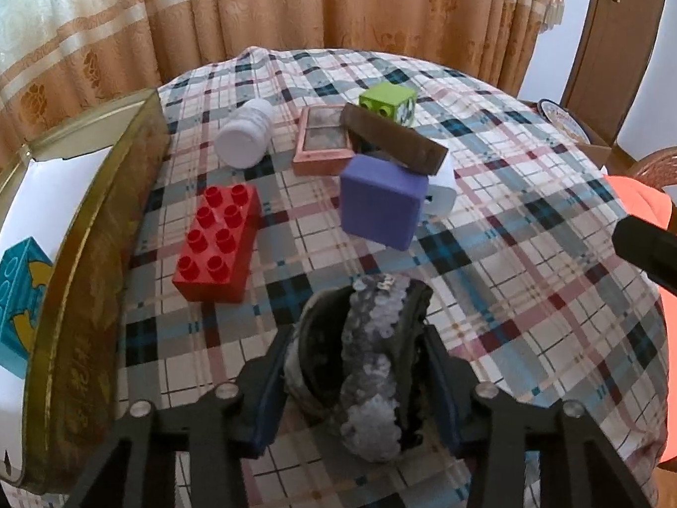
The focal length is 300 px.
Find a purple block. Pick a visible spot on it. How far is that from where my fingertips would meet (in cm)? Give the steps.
Where the fingertips would meet: pixel (355, 335), depth ~ 13.1 cm
Purple block: pixel (383, 197), depth ~ 13.3 cm
Forward = object depth - fingertip depth = 13.3 - 13.1 = 0.2 cm
Right of the fingertips ~ 1.2 cm
Down from the fingertips ~ -6.1 cm
Total distance = sqrt(forward**2 + right**2 + down**2) = sqrt(0.2**2 + 1.2**2 + (-6.1)**2) = 6.2 cm
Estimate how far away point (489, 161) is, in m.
0.204
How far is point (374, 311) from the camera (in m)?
0.100
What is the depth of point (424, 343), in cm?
9.9
